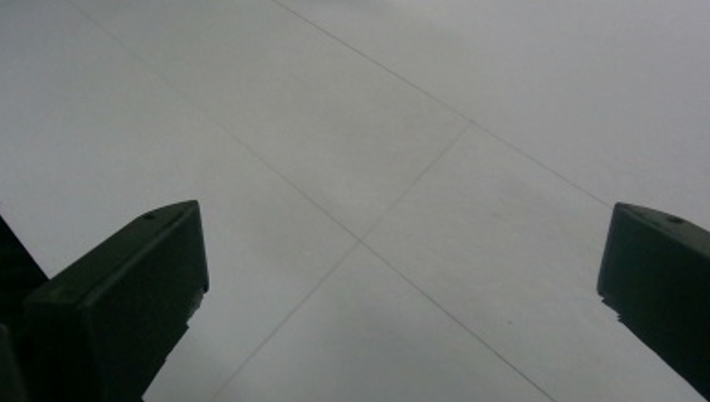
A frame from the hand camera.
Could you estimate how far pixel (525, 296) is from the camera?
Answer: Approximately 175 millimeters.
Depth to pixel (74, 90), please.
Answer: Approximately 242 millimeters.
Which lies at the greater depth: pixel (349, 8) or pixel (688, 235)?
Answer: Pixel (349, 8).
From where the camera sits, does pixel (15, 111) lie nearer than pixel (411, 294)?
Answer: No.
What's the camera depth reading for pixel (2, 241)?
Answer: Approximately 200 millimeters.
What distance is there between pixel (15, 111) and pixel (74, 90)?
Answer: Approximately 33 millimeters.
